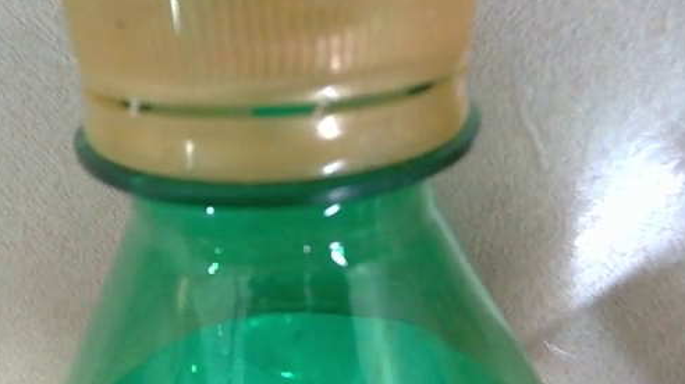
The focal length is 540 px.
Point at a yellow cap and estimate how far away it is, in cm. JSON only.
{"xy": [227, 3], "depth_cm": 6.1}
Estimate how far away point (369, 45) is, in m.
0.07
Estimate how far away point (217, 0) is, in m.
0.06
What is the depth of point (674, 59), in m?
0.07
